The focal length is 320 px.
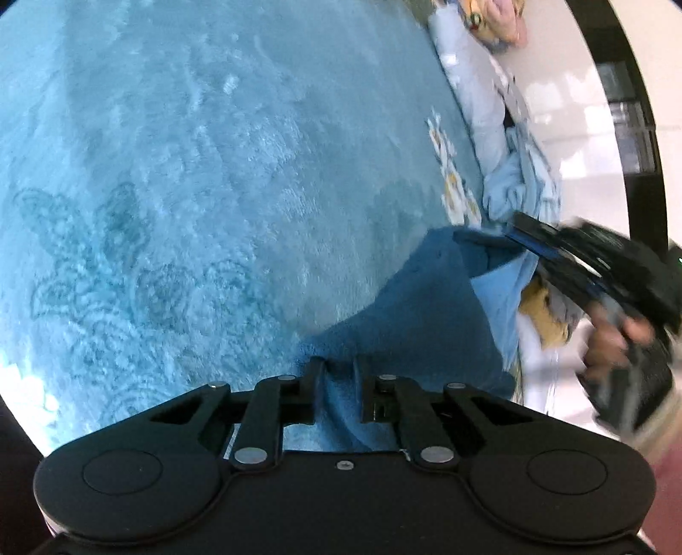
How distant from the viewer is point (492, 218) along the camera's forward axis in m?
0.507

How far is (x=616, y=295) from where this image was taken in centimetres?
20.0

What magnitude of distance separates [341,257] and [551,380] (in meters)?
1.085

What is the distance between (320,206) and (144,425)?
0.180 meters

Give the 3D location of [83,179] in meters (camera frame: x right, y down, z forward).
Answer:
(-0.116, -0.047, 0.099)

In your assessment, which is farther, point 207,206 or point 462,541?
point 207,206

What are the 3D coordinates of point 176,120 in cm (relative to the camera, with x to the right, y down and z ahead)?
(-8.8, -8.6, 13.3)

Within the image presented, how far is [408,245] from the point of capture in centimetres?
30.5

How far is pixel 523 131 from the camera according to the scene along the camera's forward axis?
1.850 ft

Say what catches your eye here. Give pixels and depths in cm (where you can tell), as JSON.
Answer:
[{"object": "teal plush blanket", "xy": [192, 171], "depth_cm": 14.2}, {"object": "dark blue fleece garment", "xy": [409, 308]}]

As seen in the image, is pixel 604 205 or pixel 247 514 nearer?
pixel 247 514

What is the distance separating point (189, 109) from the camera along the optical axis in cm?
13.8

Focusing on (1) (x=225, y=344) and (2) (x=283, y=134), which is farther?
(2) (x=283, y=134)

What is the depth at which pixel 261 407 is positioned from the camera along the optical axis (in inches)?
3.19

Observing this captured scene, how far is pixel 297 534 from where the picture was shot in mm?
39

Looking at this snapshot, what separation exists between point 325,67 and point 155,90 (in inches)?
6.21

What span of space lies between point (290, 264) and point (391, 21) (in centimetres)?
41.0

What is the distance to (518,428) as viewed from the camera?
0.064m
